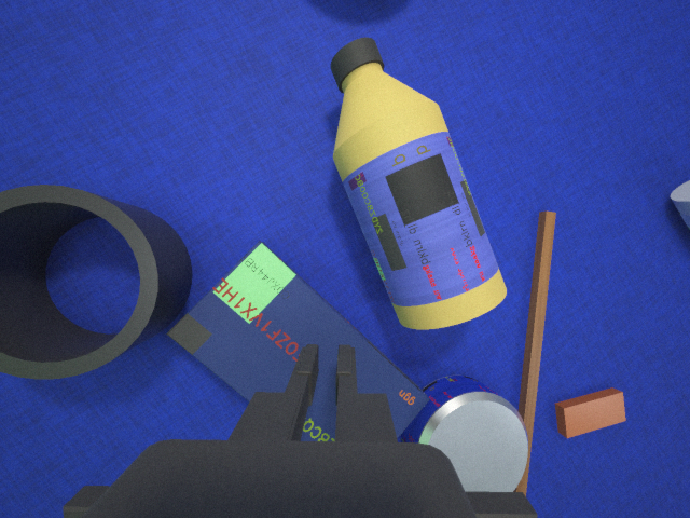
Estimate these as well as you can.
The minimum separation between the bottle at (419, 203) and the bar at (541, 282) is 0.067 meters.
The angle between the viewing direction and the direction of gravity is 10 deg.
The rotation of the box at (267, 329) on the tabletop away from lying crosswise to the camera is 44 deg.
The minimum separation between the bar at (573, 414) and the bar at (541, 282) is 0.026 meters.
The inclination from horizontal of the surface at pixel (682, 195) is 89 deg.
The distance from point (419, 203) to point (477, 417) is 0.150 meters.
